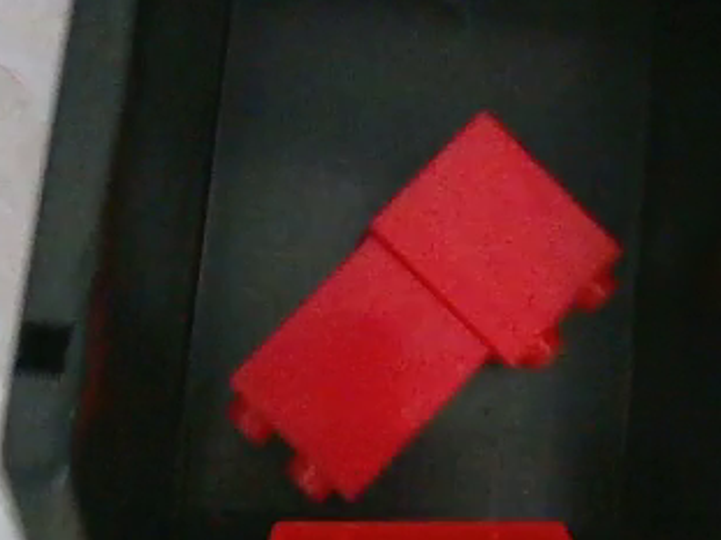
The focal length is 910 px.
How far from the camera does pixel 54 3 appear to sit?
8.27 inches

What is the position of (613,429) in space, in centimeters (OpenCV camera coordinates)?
(5.6, 3.5, 19.9)

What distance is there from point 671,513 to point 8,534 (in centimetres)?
13.7

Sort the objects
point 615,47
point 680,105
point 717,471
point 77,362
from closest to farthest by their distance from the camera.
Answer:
1. point 77,362
2. point 717,471
3. point 680,105
4. point 615,47

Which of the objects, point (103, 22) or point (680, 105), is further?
point (680, 105)

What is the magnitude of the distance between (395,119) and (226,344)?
0.062 metres

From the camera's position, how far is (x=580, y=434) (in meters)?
0.198

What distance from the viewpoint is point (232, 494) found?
0.194 m

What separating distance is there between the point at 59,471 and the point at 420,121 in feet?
0.380

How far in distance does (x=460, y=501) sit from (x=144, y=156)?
10.2 cm

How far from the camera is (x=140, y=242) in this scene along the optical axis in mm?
147

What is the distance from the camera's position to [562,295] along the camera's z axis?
0.168 metres

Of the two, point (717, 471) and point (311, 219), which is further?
point (311, 219)

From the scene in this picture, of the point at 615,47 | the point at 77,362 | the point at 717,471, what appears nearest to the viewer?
the point at 77,362

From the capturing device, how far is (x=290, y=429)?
0.544 feet

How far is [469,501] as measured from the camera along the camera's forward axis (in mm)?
197

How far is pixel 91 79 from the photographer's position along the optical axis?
127 millimetres

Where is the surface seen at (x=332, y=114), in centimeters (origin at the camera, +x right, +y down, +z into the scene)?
(-0.6, -3.5, 20.5)

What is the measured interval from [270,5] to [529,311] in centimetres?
9.4

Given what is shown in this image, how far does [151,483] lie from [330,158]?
3.10 inches

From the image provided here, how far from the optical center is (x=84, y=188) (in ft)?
0.412

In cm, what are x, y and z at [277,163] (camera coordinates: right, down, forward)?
(-1.8, -2.4, 20.3)
